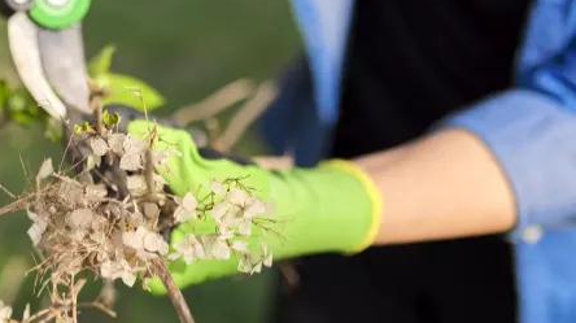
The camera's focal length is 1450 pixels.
What's the camera's distance to the green gardening glove at (286, 200)?
Answer: Close to 1.004 m.
What's the camera's distance to the glove cuff?
Answer: Close to 1.038 m.
What's the camera's distance to the brown dried bloom at (134, 213)?
Answer: Close to 0.872 m.
What's the camera's distance to the spot at (306, 135)?
Answer: Close to 1.476 m.
What's the camera's distance to the spot at (515, 179)?
Answer: Close to 1.065 m.
